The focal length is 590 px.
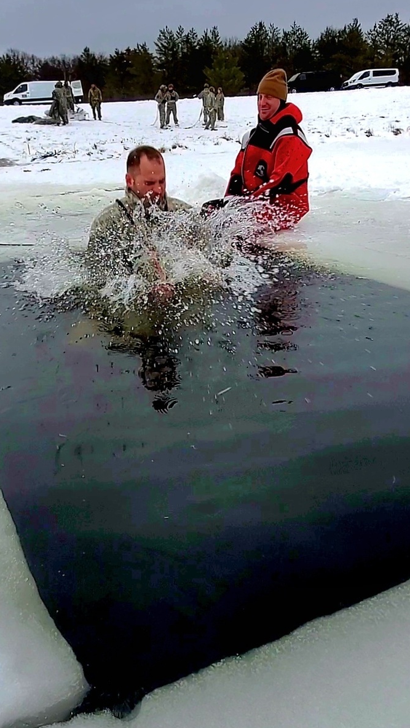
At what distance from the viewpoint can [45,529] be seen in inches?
73.4

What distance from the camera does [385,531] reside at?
1858 millimetres

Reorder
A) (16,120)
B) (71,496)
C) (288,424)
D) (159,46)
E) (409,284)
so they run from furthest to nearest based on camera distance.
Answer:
(159,46), (16,120), (409,284), (288,424), (71,496)

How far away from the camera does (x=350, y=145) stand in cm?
1475

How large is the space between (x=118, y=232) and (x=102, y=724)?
133 inches

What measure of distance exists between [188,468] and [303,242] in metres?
4.28

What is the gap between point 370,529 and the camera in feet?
6.09

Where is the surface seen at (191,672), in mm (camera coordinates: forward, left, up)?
(1514, 35, -767)

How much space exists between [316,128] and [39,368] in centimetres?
2218

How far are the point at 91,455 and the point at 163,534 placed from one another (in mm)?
528

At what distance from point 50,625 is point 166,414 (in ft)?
3.26

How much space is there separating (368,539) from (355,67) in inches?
1935

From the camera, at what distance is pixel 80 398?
264cm

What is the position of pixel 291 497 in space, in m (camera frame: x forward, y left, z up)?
(1.96, -0.28, -0.43)

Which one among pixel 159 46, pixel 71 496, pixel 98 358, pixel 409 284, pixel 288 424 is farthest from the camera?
pixel 159 46

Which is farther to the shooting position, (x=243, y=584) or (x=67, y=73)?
(x=67, y=73)

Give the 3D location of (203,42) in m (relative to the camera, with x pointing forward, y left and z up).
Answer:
(41.13, 0.09, 22.82)

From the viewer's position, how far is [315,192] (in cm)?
928

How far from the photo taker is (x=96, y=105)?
27.5 m

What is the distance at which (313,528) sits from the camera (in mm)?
1850

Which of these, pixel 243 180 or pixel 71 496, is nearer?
pixel 71 496

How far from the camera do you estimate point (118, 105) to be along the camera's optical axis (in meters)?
34.2
